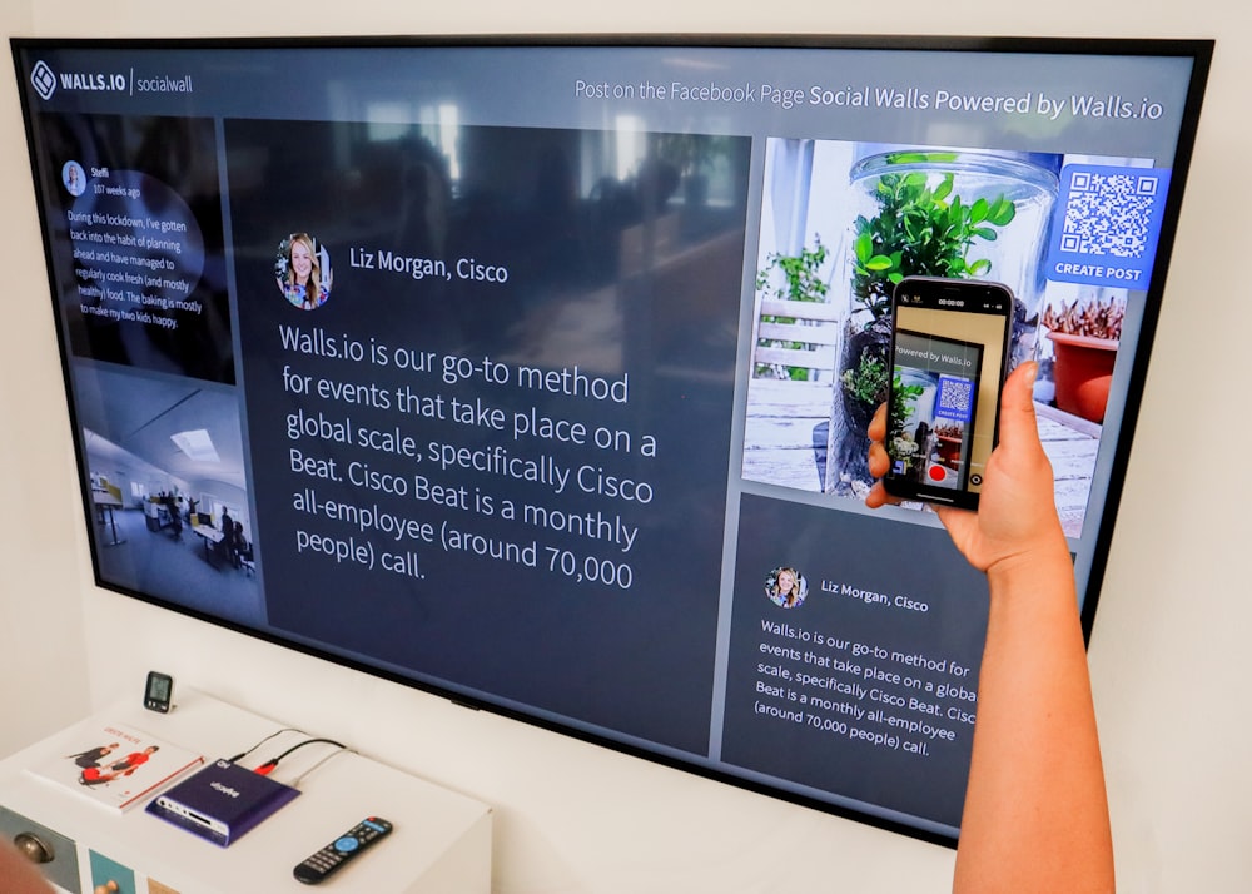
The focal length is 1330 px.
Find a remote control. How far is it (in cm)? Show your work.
Location: (342, 850)
Opposite edges: (297, 879), (386, 820)
Size in the image = sqrt((386 - 297)^2 + (879 - 820)^2) = 107 px
Physical size: about 11.4 cm
Distance = focal length * physical size / size in the image = 1330 * 11.4 / 107 = 141.7 cm
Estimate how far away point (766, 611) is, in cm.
128.8
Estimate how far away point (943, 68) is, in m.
1.113
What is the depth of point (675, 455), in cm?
128.6
